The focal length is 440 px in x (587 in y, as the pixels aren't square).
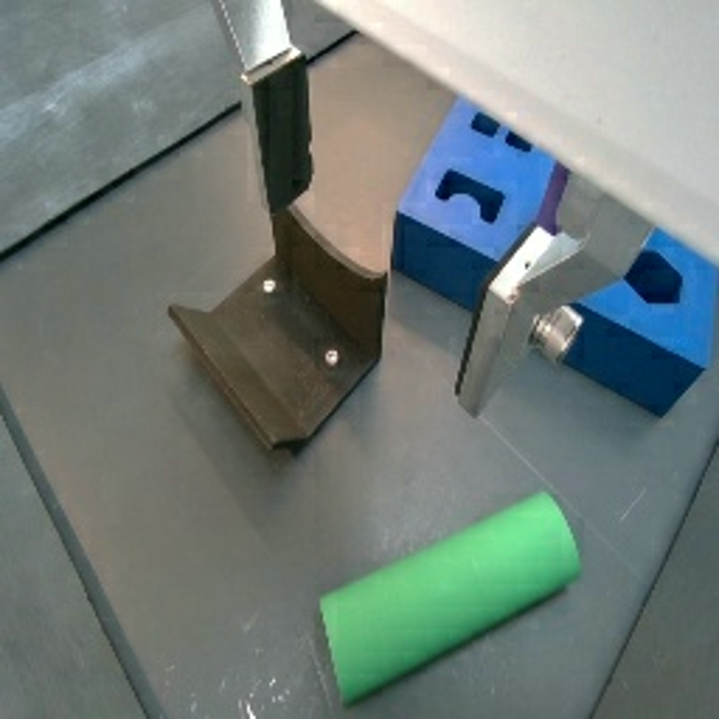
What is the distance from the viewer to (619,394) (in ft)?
1.091

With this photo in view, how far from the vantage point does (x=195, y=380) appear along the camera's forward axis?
13.29 inches

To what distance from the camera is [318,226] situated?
40.9 cm

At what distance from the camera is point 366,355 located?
33.9 centimetres

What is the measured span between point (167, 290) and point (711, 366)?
447 millimetres

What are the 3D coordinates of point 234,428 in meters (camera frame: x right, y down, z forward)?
(-0.085, 0.038, 0.320)

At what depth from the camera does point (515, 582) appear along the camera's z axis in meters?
0.250

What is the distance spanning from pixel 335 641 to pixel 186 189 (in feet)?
1.136

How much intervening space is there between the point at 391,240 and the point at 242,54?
0.905ft

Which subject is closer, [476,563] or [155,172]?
[476,563]

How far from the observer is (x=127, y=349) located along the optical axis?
350 mm

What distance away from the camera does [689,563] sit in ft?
0.864

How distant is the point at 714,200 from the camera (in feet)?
0.191

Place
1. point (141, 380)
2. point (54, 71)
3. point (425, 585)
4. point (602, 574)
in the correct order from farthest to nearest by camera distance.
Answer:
point (54, 71) → point (141, 380) → point (602, 574) → point (425, 585)

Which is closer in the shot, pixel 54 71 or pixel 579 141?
pixel 579 141

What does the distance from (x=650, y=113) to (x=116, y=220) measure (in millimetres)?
447

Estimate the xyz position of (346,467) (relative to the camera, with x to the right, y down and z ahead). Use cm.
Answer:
(-0.3, 5.7, 30.7)

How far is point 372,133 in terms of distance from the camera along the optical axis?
1.538 ft

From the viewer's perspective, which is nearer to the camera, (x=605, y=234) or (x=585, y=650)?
(x=605, y=234)

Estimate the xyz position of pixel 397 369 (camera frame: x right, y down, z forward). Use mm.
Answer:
(36, 6, 342)

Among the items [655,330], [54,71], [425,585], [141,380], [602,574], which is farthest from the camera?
[54,71]

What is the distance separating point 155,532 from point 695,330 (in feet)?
1.238

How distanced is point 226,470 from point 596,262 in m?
0.267
